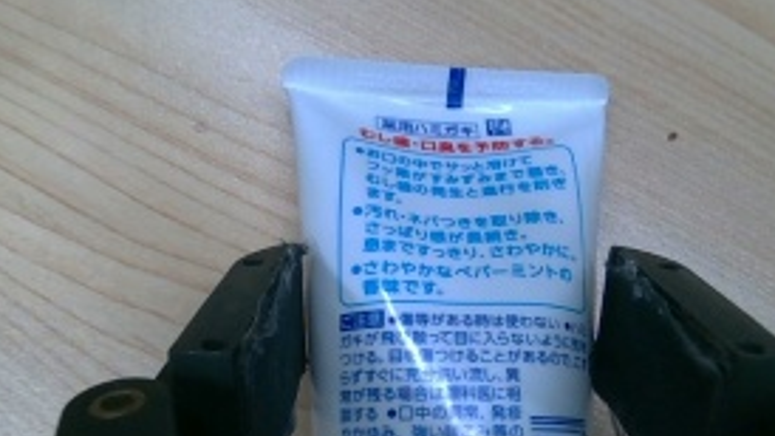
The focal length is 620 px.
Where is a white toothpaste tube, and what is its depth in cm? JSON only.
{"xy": [448, 216], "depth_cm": 10.2}
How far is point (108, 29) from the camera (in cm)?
12.3
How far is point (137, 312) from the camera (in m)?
0.115
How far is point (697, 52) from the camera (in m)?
0.130
